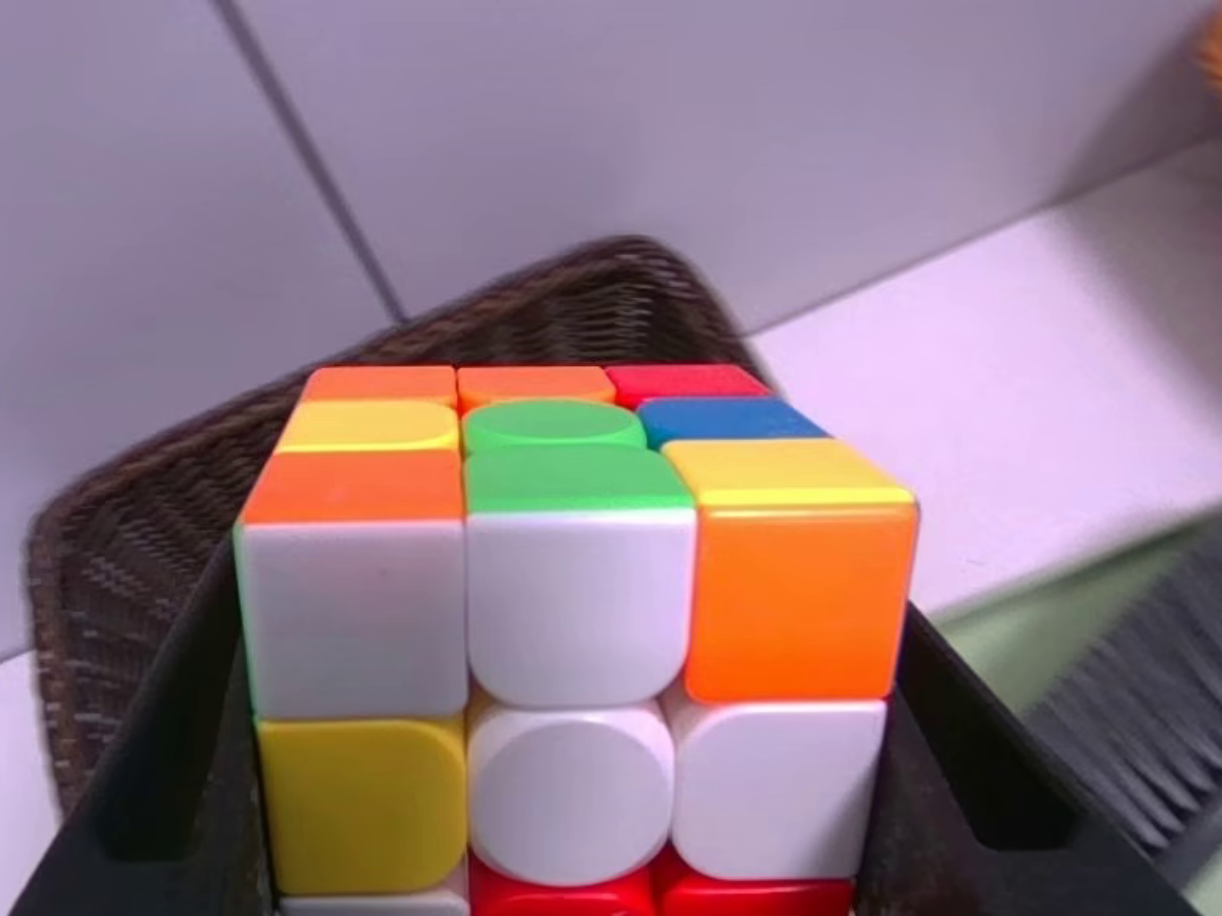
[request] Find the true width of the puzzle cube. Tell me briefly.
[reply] 2.0 cm, roughly.
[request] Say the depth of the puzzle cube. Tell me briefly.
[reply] About 9.7 cm.
